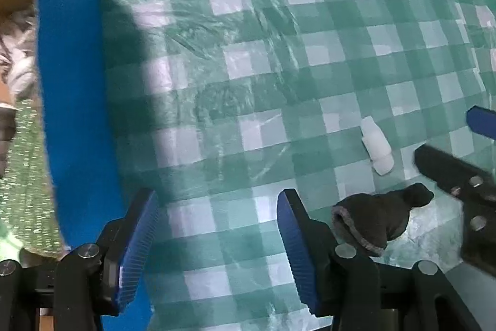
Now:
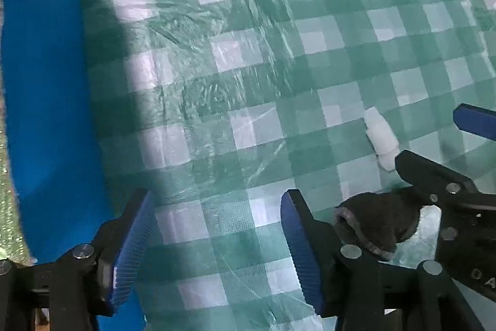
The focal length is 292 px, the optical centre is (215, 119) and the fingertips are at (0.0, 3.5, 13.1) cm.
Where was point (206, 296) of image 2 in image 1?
[211, 286]
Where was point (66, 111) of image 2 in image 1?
[89, 110]
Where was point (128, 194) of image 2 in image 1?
[133, 194]
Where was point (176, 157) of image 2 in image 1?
[188, 156]
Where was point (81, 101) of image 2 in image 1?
[100, 101]
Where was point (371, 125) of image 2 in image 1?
[367, 132]
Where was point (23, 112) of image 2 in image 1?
[57, 110]
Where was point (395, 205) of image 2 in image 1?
[392, 205]
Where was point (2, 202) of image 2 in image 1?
[21, 195]
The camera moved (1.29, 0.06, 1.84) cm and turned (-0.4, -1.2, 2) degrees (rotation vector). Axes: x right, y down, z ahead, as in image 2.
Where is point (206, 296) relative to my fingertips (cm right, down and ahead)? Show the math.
In image 1: (211, 286)
Lens distortion: too large to triangulate
Estimated depth ≈ 19.5 cm
Right of the camera ≈ -0.7 cm
Down from the camera ≈ 13.5 cm
From the fingertips = (right, down, depth) - fingertips = (-0.7, 13.5, 19.5) - (0.0, 3.5, 13.1) = (-0.7, 10.0, 6.4) cm
Is that point where the fingertips would close? no
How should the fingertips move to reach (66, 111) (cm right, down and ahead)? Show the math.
In image 1: (89, 110)
Lens distortion: too large to triangulate
Estimated depth ≈ 17.0 cm
Right of the camera ≈ -9.6 cm
Down from the camera ≈ -0.5 cm
From the fingertips = (right, down, depth) - fingertips = (-9.6, -0.5, 17.0) - (0.0, 3.5, 13.1) = (-9.6, -4.0, 3.9) cm
Is that point where the fingertips would close? no
